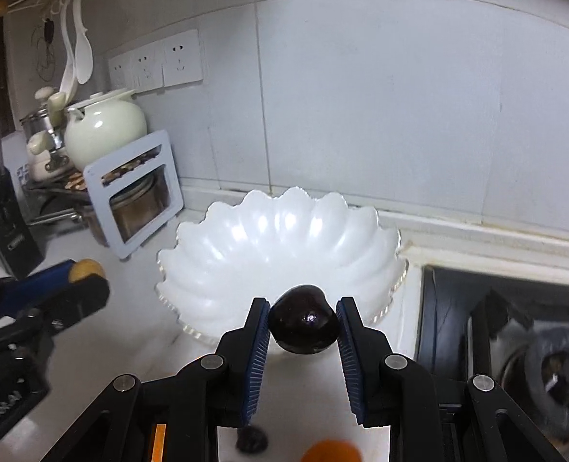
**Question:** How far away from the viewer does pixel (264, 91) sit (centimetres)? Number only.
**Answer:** 40.2

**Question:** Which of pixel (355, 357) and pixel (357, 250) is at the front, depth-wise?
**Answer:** pixel (355, 357)

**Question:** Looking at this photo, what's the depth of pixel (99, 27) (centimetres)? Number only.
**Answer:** 43.5

